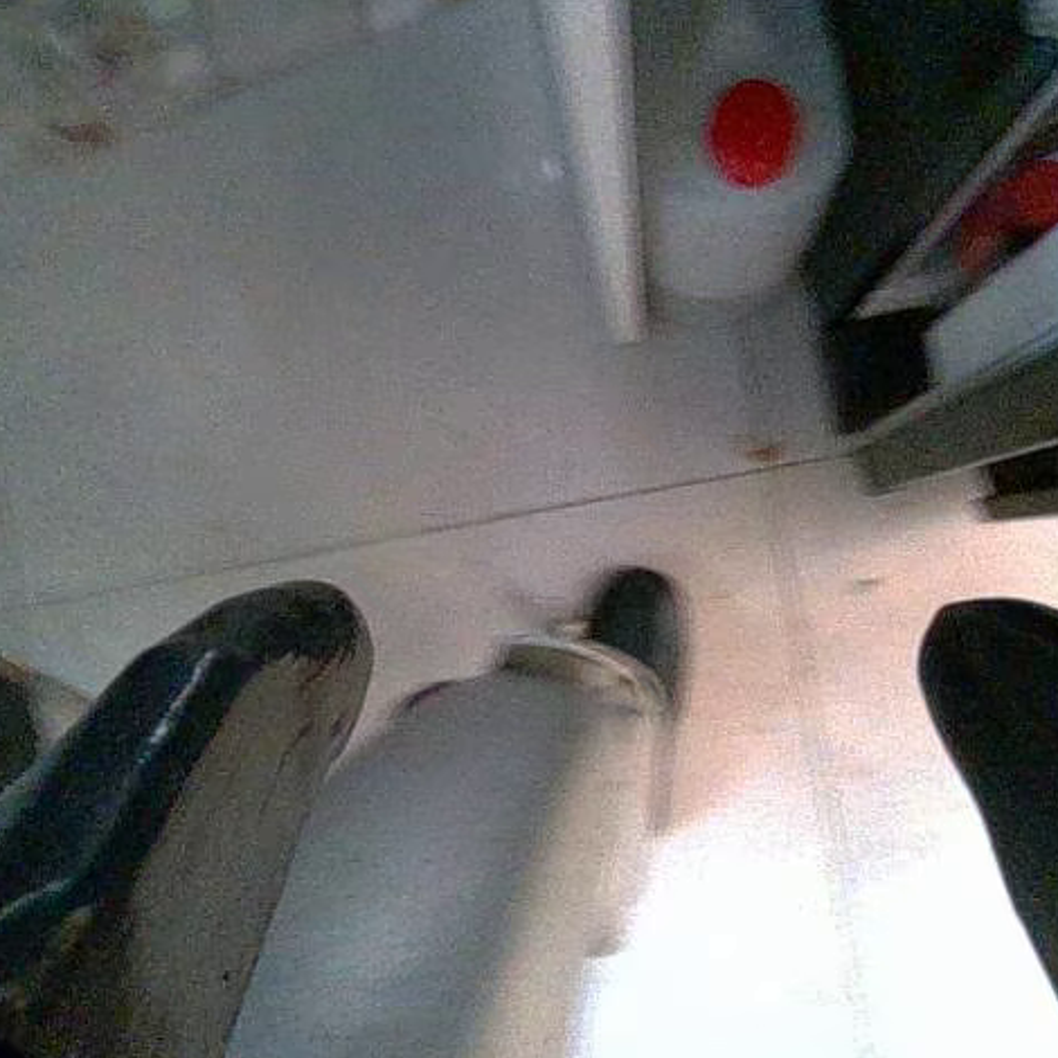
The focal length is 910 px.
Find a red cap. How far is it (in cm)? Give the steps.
Position in the image: (746, 133)
Edges: (752, 79), (752, 190)
Span in the image = 190 − 79 = 111 px
True span ≈ 4.7 cm
Distance from the camera = focal length × true span ÷ span in the image = 910 × 4.7 ÷ 111 = 38.5 cm
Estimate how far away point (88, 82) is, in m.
0.674
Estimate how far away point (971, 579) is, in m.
0.595
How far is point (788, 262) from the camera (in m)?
0.508
